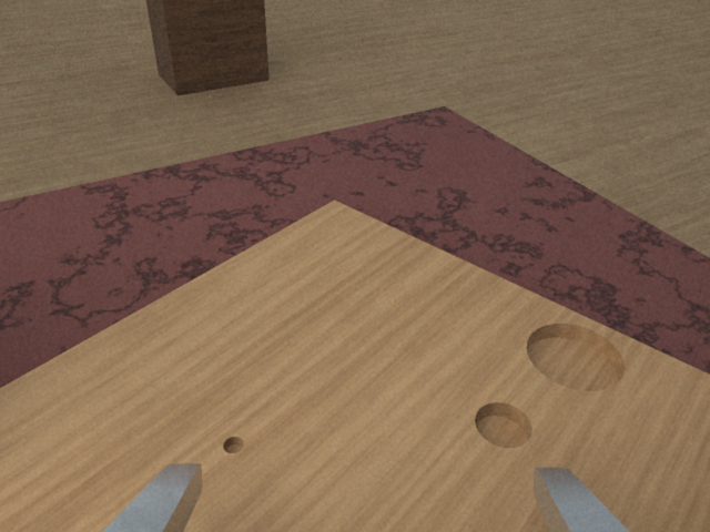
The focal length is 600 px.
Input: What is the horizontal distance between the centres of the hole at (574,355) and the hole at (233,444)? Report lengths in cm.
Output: 11 cm
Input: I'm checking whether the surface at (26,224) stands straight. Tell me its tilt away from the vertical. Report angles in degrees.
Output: 90 degrees
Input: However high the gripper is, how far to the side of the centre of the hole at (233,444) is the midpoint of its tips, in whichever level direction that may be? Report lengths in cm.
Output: 5 cm
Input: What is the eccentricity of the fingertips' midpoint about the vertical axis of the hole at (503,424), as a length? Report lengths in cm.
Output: 6 cm
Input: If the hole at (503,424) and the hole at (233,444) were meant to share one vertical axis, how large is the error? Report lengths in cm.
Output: 8 cm
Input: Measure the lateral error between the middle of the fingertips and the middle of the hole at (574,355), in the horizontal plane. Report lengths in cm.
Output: 10 cm
